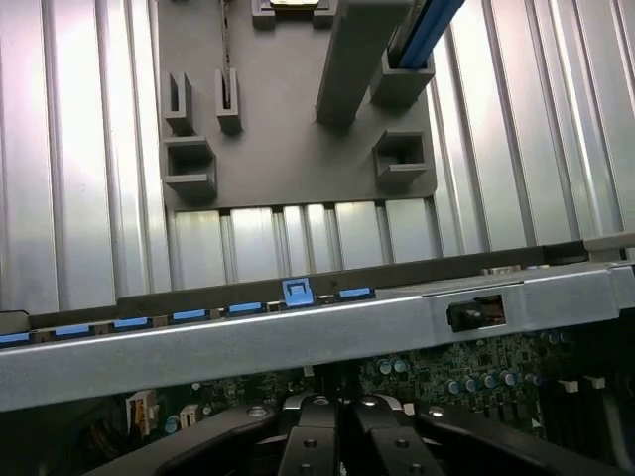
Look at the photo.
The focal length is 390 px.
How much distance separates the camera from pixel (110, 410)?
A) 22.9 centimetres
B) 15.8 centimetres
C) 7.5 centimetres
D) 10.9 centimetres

A) 22.9 centimetres

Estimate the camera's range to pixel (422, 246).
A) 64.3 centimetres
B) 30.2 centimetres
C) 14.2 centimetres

B) 30.2 centimetres

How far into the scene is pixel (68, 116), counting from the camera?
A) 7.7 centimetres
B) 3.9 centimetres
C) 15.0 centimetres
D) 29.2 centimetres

D) 29.2 centimetres

